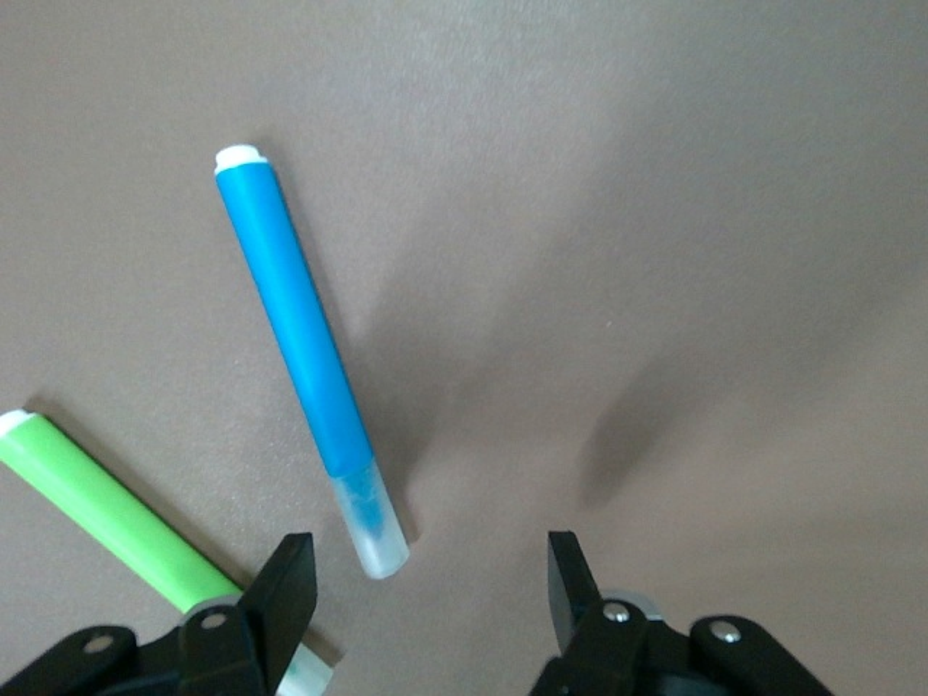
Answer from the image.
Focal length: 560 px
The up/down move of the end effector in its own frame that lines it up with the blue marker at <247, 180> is 4.2 inches up.
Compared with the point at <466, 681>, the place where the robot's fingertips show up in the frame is higher.
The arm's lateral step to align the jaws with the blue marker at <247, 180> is 1.9 inches left.
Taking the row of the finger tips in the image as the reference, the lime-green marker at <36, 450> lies above it.
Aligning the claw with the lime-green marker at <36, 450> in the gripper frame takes 4.6 inches left and 1.2 inches up.
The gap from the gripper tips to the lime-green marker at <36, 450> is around 4.7 inches.
